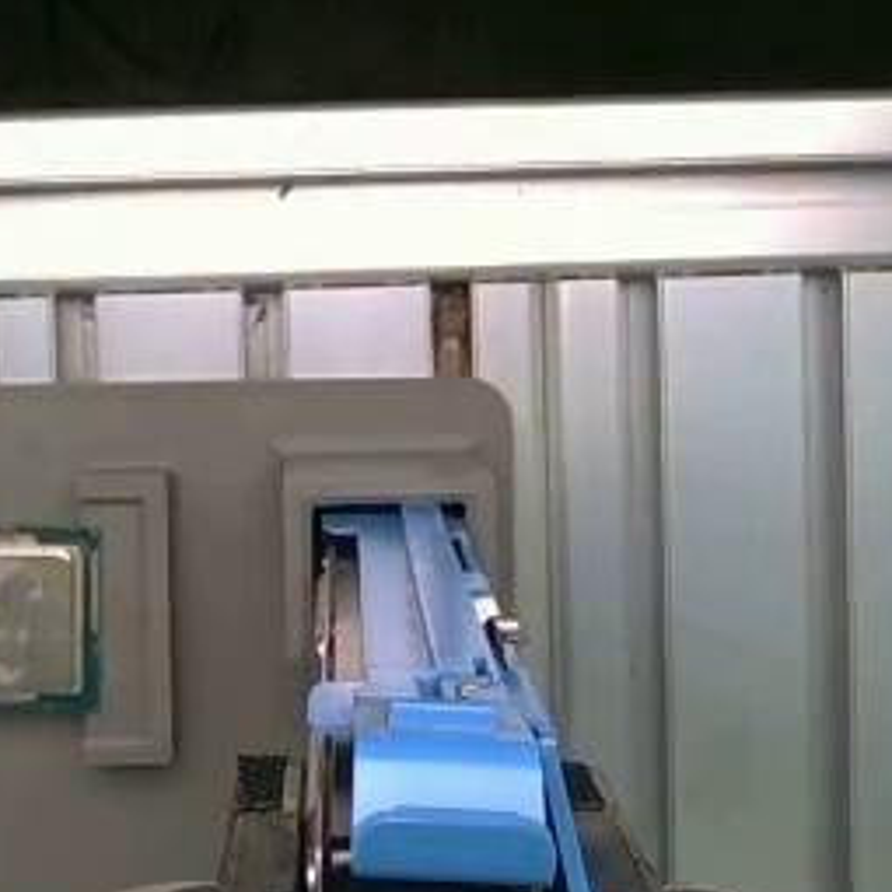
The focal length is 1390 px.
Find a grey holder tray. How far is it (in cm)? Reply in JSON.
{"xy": [208, 439], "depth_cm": 28.6}
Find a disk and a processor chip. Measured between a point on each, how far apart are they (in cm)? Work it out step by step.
Disk: pixel (400, 596), depth ≈ 19.8 cm
Processor chip: pixel (1, 617), depth ≈ 27.4 cm
Offset across the image ≈ 7.9 cm
Depth offset = 27.4 - 19.8 = 7.6 cm
Total distance = sqrt(offset across the image^2 + depth offset^2) = sqrt(7.9^2 + 7.6^2) = 11.0 cm
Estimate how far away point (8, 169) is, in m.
0.29
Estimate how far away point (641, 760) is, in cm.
29.9
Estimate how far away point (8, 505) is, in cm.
28.1
